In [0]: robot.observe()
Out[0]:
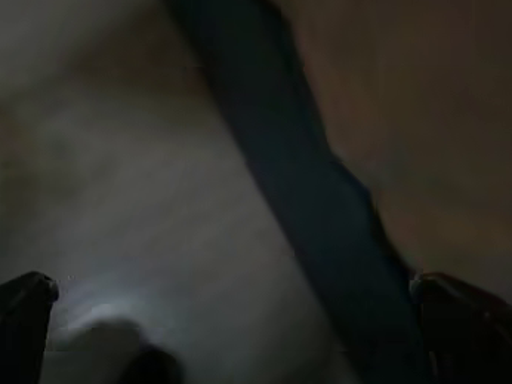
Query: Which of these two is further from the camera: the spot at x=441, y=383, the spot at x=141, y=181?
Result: The spot at x=141, y=181.
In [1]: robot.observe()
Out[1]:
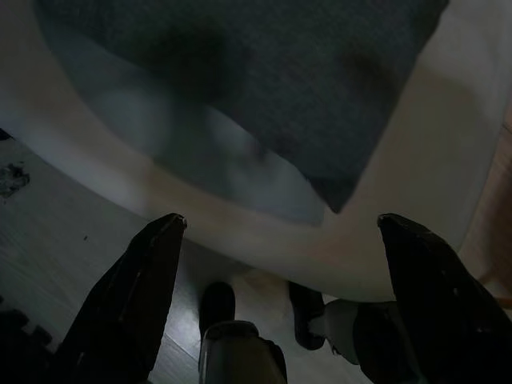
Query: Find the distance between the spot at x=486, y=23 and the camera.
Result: Maybe 33.2 centimeters.
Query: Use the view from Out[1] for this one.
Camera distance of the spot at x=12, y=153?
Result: Somewhere near 59.3 centimeters.
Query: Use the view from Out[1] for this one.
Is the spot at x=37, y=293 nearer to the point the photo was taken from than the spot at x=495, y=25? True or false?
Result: False
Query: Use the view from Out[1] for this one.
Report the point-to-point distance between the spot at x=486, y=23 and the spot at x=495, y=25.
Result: ~0.9 centimeters
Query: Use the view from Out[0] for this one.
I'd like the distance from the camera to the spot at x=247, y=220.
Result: About 68.0 centimeters.
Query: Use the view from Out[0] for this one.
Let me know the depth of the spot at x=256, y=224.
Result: About 68.1 centimeters.
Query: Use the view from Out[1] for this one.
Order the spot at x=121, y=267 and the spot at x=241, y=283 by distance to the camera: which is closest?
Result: That's the spot at x=121, y=267.
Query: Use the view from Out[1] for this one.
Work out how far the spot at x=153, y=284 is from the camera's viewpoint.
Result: Roughly 8.3 centimeters from the viewpoint.
